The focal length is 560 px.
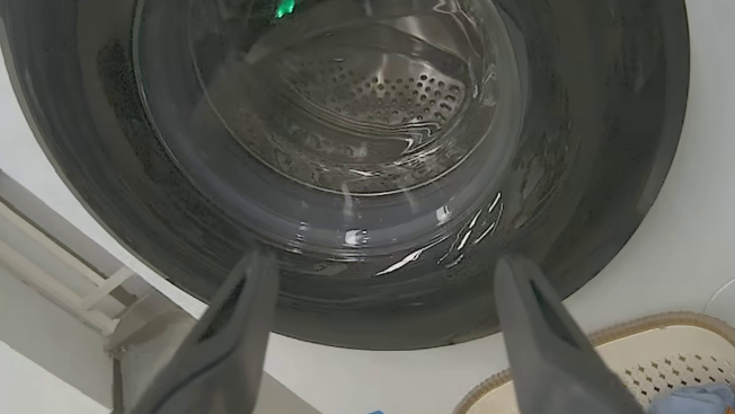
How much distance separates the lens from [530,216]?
411 mm

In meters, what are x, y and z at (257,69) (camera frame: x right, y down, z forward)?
(-0.087, -0.108, 0.435)

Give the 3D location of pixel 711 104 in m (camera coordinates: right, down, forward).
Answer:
(0.230, -0.068, 0.366)

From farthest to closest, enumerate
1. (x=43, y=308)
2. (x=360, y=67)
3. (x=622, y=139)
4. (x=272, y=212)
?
(x=43, y=308) → (x=272, y=212) → (x=360, y=67) → (x=622, y=139)

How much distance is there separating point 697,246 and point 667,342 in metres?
0.09

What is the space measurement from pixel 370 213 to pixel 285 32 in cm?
17.4

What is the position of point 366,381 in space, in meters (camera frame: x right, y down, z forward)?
(-0.001, 0.190, 0.613)

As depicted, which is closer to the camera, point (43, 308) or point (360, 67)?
point (360, 67)

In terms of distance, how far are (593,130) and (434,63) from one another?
0.410 ft

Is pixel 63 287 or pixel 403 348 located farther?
pixel 63 287

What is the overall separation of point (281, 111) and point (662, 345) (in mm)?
379

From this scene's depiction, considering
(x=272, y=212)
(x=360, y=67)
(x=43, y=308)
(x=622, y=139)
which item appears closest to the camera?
(x=622, y=139)

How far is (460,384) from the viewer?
590 mm

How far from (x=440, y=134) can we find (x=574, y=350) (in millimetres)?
377

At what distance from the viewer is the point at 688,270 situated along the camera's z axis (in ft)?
1.49

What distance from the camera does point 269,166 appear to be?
1.602ft

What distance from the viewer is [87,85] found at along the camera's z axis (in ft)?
1.34

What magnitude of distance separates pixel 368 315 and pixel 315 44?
0.24m

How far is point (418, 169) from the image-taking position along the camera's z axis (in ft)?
1.55

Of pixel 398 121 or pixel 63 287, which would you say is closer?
pixel 398 121

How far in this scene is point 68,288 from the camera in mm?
1829

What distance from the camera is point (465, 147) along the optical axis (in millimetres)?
446

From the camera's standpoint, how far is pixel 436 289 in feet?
1.54
